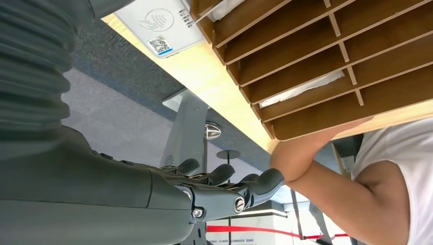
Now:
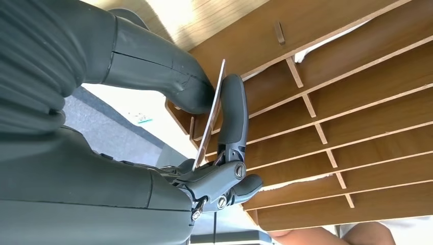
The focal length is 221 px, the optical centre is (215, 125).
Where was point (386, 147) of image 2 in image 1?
[394, 34]
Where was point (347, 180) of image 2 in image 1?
[357, 74]
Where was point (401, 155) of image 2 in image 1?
[408, 38]
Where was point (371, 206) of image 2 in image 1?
[381, 101]
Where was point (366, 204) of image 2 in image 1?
[374, 100]
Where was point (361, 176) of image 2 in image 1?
[371, 71]
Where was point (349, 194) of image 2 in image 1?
[359, 89]
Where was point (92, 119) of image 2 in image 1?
[104, 95]
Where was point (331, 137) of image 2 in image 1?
[342, 29]
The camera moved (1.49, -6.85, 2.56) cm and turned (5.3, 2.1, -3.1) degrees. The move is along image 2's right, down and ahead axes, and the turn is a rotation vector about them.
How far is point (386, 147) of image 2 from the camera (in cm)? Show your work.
Same point in image 1: (394, 34)
Lens distortion: small
With the camera's turn undone = (394, 34) rotated by (-5.3, -2.1, 3.1) degrees = (380, 68)
Disparity in y = 68 - 147 = -79 px
Pixels from centre = 68 - 125 = -57 px
Depth = (focal length * move down - pixels from centre * move ahead) / disparity = (221 * (-6.85) - (-57) * 2.56) / (-79) = (-1513.85 - (-145.92)) / (-79) = -1367.93 / (-79) = 17.3 cm
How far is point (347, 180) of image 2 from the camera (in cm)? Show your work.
Same point in image 1: (357, 74)
Lens distortion: small
With the camera's turn undone = (357, 74) rotated by (-5.3, -2.1, 3.1) degrees = (346, 103)
Disparity in y = 103 - 180 = -77 px
Pixels from centre = 103 - 125 = -22 px
Depth = (focal length * move down - pixels from centre * move ahead) / disparity = (221 * (-6.85) - (-22) * 2.56) / (-77) = (-1513.85 - (-56.32)) / (-77) = -1457.53 / (-77) = 18.9 cm
